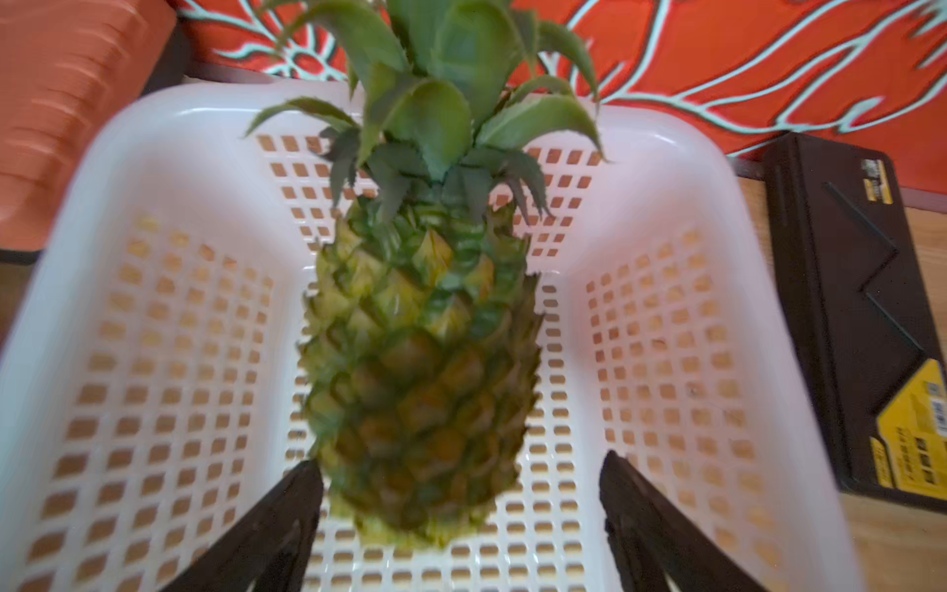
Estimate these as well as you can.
For the TCP to reach the upright pineapple @ (x=420, y=358), what translation is needed in the TCP frame? The fingertips need to go 0.5 in to the left, 1.1 in up and 0.5 in forward.
